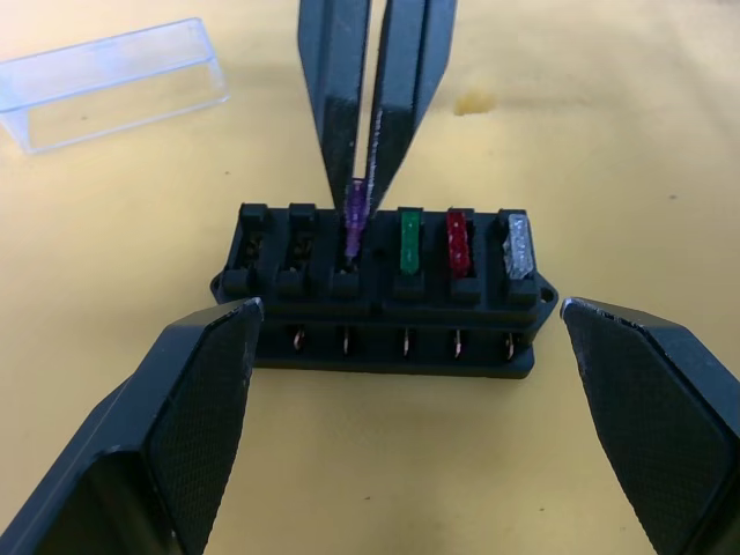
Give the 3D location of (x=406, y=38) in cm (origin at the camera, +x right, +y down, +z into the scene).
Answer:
(0.8, -5.2, 10.0)

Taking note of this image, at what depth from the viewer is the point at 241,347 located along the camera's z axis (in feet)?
0.289

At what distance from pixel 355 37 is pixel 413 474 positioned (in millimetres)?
108

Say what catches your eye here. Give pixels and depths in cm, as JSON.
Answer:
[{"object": "fuse box", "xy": [382, 290], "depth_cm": 12.3}]

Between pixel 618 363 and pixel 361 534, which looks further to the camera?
pixel 361 534

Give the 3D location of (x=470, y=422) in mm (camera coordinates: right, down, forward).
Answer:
(28, 42, 128)

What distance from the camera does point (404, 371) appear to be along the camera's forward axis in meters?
0.135

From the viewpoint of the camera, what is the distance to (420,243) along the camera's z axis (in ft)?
0.412

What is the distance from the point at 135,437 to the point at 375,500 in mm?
78

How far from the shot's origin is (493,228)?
133 millimetres

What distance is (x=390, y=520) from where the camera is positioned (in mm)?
114

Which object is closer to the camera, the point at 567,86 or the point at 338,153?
the point at 338,153

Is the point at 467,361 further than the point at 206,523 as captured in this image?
Yes

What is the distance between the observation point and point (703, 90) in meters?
0.199

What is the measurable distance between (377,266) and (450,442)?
0.052 metres

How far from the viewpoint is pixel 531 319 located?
12.1 cm

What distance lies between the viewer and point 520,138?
18.7 cm
